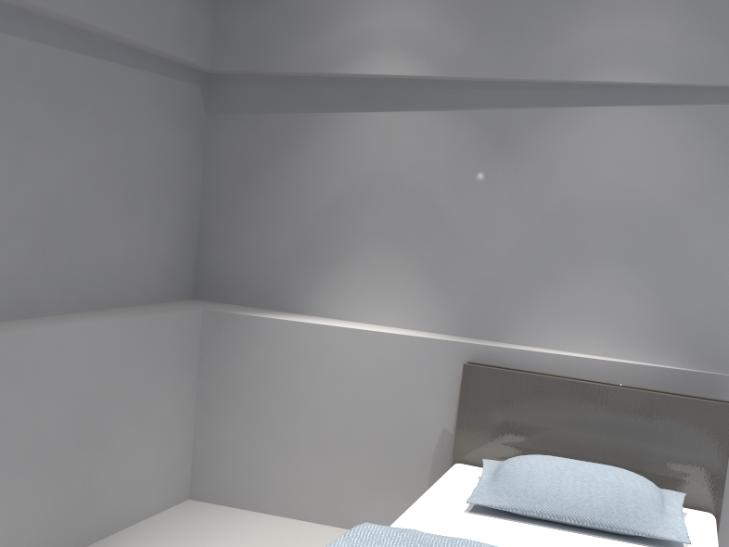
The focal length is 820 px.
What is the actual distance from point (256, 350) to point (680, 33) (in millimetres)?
2174

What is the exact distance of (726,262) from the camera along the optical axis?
10.5 ft

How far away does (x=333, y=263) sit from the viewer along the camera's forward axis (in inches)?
150

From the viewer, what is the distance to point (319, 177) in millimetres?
3813

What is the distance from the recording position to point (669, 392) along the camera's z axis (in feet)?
10.3

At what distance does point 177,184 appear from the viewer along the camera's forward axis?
386cm

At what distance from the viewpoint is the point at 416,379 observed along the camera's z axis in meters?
3.50

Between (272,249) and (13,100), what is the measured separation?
138 centimetres

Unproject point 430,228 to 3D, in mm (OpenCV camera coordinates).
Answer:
(292, -197, 3626)

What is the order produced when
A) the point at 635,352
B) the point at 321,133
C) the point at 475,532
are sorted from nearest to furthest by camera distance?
the point at 475,532 < the point at 635,352 < the point at 321,133

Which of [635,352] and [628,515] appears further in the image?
[635,352]

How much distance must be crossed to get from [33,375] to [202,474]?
45.5 inches

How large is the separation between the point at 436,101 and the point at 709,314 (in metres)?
1.43

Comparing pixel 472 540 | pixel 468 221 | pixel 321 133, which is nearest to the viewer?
pixel 472 540

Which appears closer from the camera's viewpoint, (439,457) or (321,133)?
(439,457)

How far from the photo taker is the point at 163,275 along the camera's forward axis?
383 centimetres

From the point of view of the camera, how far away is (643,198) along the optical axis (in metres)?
3.30

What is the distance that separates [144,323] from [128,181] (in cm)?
62

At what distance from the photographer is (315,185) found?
12.5ft

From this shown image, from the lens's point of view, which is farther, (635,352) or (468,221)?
(468,221)

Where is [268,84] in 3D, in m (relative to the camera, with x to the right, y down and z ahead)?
(-0.45, -0.88, 3.89)

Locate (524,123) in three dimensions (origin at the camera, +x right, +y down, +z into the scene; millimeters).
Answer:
(668, -625, 3461)

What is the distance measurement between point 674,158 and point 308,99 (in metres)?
1.62
